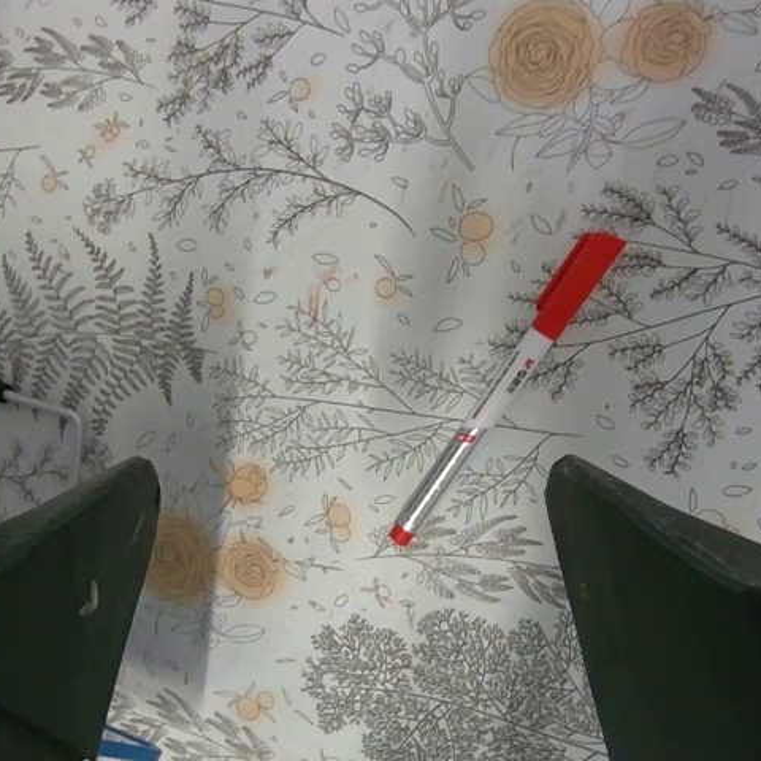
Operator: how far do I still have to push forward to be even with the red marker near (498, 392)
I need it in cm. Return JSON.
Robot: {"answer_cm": 8.2}
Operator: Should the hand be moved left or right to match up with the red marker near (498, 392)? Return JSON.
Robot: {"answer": "right"}
